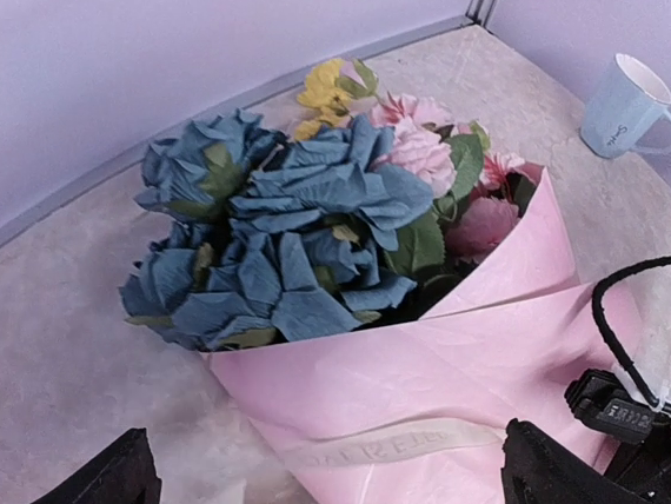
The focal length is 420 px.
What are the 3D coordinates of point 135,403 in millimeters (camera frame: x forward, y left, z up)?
(237, 129, -99)

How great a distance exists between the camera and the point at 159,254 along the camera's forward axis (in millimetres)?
207

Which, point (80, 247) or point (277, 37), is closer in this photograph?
point (80, 247)

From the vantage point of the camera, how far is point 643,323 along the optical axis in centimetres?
31.6

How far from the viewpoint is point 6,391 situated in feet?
0.724

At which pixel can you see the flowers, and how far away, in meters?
(287, 230), 0.206 meters

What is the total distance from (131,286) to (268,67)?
28.3 centimetres

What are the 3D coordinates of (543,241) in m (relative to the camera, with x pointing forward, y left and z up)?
(0.236, -0.128, 0.006)

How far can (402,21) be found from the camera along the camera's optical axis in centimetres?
48.8

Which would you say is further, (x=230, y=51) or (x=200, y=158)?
(x=230, y=51)

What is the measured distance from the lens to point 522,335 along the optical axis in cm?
21.7

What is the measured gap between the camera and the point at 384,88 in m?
0.423

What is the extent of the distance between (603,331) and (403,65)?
374mm

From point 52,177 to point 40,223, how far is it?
42 mm

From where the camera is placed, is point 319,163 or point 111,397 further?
point 111,397

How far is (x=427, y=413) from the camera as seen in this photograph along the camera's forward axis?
0.680 feet

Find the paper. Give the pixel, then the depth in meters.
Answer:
(417, 377), 0.208 meters

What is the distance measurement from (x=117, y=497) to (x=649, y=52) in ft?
2.221

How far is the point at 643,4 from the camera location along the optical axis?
37.9 cm
